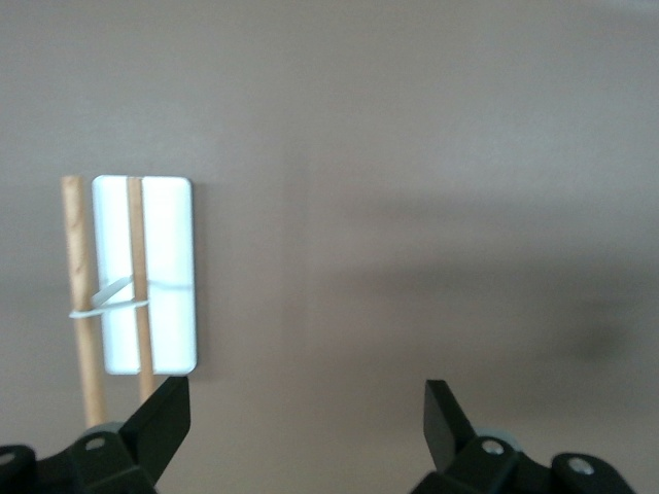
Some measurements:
How far in front of the end effector tip, along its axis, is the rack located at (166, 274)? 312 millimetres.
What's the sideways correction so the jaws line up with the rack located at (166, 274)? 189 millimetres to the left.
